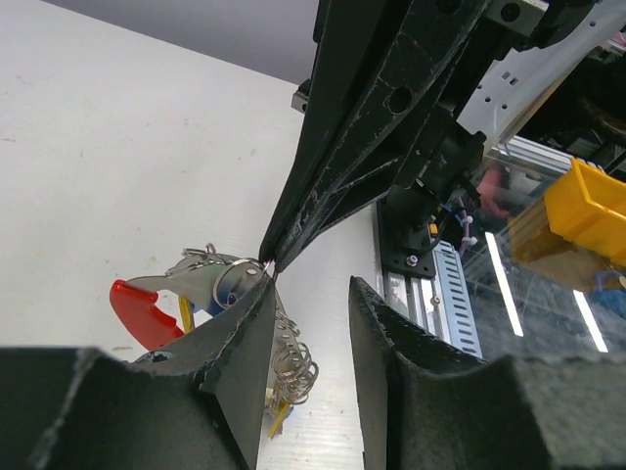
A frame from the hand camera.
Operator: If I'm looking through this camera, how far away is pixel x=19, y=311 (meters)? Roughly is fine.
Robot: 0.30 m
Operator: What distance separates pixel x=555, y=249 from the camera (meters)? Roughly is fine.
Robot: 0.60 m
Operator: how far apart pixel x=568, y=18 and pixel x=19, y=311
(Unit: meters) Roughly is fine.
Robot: 0.44 m
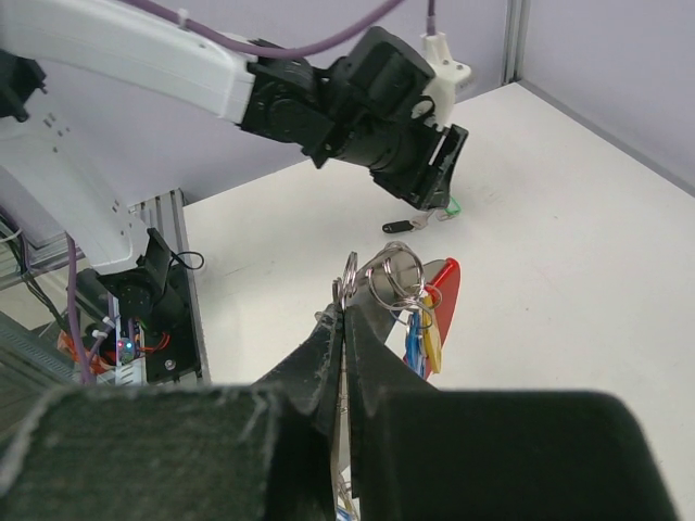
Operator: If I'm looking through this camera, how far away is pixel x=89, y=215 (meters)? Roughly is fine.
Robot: 0.43 m
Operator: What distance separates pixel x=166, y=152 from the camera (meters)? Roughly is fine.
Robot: 0.76 m
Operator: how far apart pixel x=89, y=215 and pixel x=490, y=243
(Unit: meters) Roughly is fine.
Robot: 0.49 m
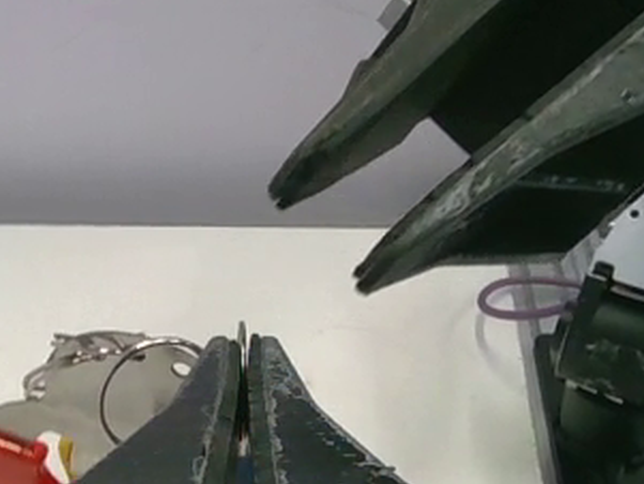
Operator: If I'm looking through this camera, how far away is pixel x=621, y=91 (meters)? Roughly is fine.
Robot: 0.16 m
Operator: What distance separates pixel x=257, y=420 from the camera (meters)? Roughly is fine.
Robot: 0.10 m
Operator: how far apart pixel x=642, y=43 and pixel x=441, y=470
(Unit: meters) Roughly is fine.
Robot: 0.48 m
